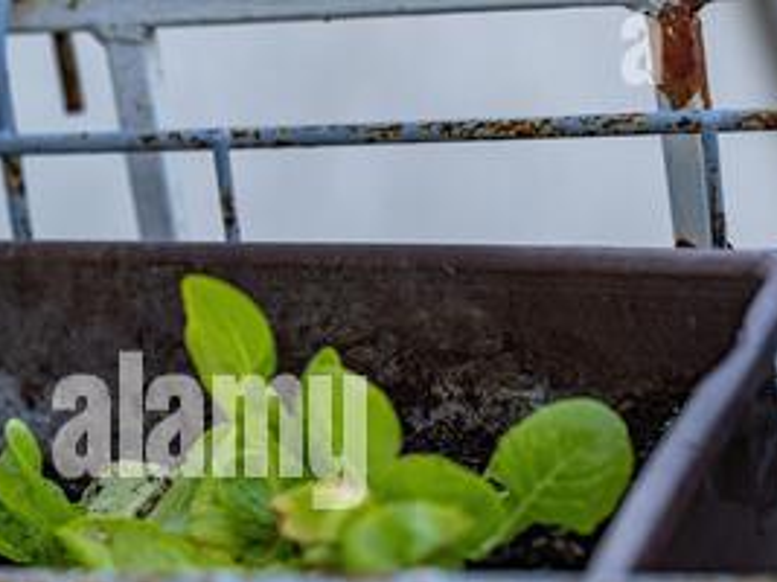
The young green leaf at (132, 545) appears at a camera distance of eight hundred forty-five millimetres.
